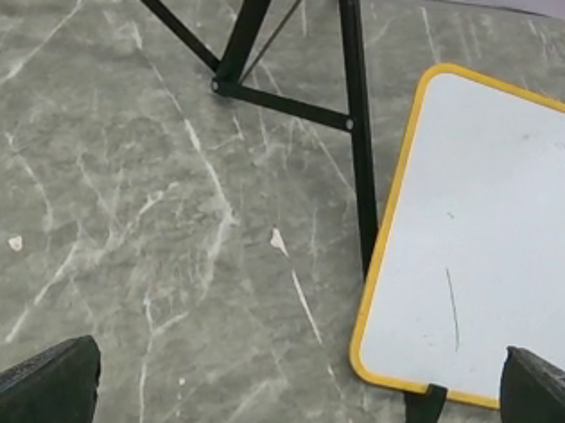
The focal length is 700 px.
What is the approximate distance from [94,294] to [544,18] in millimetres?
681

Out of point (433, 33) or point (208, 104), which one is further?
point (433, 33)

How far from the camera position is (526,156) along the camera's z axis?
0.467m

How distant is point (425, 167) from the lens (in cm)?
45.2

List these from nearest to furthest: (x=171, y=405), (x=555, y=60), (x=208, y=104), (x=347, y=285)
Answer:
(x=171, y=405), (x=347, y=285), (x=208, y=104), (x=555, y=60)

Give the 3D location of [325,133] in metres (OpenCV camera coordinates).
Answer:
(0.037, -0.065, 0.606)

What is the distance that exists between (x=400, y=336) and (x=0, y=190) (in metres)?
0.276

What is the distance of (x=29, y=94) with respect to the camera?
52.5cm

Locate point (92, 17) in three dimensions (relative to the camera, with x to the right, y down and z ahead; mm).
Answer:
(-154, -157, 596)

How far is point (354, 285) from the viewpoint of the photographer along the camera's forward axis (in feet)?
1.690

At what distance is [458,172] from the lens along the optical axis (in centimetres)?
45.7

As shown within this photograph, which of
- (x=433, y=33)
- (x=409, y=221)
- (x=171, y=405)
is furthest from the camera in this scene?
(x=433, y=33)

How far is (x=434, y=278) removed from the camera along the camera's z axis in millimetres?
454

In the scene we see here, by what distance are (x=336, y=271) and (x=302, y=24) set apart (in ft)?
0.924

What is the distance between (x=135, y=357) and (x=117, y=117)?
19.7 centimetres

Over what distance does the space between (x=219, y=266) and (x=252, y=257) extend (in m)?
0.026

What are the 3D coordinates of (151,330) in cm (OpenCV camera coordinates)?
(-8.1, 7.5, 44.0)

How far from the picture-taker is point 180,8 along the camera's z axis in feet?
2.110

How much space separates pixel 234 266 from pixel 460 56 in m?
0.399

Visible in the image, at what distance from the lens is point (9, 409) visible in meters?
0.109

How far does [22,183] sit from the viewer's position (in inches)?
18.75

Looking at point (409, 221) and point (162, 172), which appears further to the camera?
point (162, 172)

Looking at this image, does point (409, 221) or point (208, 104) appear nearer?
point (409, 221)
